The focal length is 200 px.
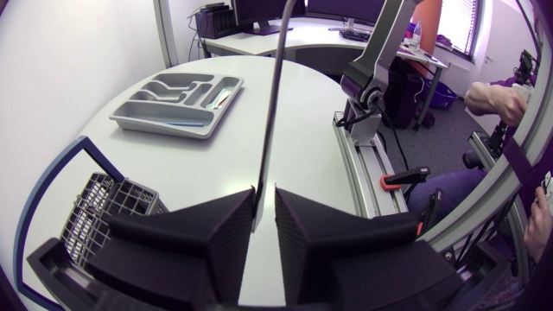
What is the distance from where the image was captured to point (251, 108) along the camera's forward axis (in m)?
0.530

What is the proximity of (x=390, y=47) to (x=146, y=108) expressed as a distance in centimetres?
63.0

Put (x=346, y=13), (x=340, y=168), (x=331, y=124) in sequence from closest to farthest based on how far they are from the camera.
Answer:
(x=340, y=168)
(x=331, y=124)
(x=346, y=13)

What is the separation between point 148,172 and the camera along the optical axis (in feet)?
1.210

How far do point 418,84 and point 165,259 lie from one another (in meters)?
1.779

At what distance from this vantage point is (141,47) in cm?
83.9

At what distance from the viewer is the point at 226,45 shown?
1.053 m

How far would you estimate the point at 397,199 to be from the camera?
0.266 metres

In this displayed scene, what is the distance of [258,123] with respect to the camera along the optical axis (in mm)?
479

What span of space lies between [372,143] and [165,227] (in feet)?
1.312

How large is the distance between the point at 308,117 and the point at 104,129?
26.06 inches

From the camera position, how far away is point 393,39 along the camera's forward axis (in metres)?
0.261

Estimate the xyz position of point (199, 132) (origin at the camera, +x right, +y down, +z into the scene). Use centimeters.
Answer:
(-15.1, -1.8, 40.9)

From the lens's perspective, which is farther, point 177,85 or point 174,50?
point 174,50

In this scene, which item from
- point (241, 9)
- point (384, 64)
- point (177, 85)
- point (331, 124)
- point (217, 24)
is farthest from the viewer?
point (217, 24)

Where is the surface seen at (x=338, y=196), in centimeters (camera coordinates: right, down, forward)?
(12.5, 10.0, 32.6)

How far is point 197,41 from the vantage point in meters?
1.289

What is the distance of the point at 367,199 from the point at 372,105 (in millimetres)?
161

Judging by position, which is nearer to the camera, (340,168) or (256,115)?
(340,168)

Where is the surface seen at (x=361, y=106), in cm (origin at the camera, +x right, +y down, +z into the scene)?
(16.7, -6.1, 32.0)

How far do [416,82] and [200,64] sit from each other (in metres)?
1.565

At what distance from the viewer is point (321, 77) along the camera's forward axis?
67.9 cm

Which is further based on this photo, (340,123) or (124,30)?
(124,30)
